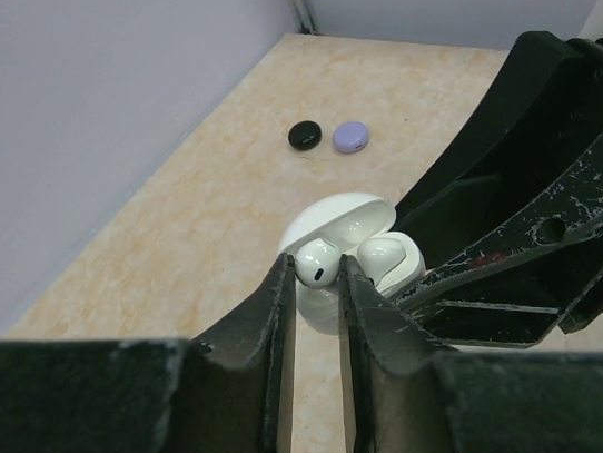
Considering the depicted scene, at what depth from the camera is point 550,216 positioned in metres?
0.128

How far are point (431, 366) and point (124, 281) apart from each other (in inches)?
23.74

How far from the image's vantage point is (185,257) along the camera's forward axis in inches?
22.57

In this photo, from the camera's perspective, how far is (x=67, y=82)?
570 mm

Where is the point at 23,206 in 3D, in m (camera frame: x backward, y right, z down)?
(-0.583, -0.367, -0.027)

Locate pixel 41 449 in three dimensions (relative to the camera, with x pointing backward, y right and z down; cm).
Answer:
(-3.1, -1.8, 1.5)

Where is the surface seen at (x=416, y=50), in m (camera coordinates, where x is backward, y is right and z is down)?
(-0.671, 0.182, -0.279)

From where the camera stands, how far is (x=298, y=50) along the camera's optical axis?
30.93 inches

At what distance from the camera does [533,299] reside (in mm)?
156

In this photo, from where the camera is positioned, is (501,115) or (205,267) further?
(205,267)

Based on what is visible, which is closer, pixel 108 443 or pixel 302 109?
pixel 108 443

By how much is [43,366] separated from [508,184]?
167mm

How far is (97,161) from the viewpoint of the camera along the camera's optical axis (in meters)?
0.639

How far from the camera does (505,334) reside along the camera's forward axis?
6.68 inches

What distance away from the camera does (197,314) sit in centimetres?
51.3

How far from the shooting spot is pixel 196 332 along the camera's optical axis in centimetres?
49.9

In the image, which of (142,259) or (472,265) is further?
(142,259)

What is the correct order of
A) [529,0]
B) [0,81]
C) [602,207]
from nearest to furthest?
[602,207], [0,81], [529,0]

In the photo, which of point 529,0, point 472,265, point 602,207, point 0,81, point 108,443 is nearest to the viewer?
point 108,443

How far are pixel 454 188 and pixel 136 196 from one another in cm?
61.6

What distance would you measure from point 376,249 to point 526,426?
120mm

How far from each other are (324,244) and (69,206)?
0.592 metres

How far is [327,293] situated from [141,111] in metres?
0.609
